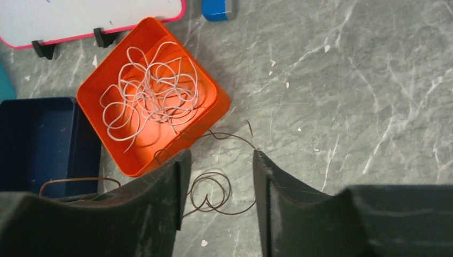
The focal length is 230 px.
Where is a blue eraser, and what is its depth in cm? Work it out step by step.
Position in the image: (216, 14)
Opposite edges: (201, 10), (234, 10)
Apparent span = 234 - 201 = 33 px
Physical span ~ 5.4 cm
Distance = focal length * physical span / apparent span = 230 * 5.4 / 33 = 37.6 cm
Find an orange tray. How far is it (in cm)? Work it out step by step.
Position in the image: (147, 152)
Opposite edges: (105, 57), (187, 147)
Apparent span = sqrt((187 - 105)**2 + (147 - 57)**2) = 122 px
Physical span ~ 19.4 cm
Distance = focal length * physical span / apparent span = 230 * 19.4 / 122 = 36.6 cm
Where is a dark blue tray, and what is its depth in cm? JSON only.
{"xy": [49, 139], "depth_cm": 45.0}
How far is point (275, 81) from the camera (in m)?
0.344
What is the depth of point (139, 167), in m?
0.372
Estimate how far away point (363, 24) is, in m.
0.321
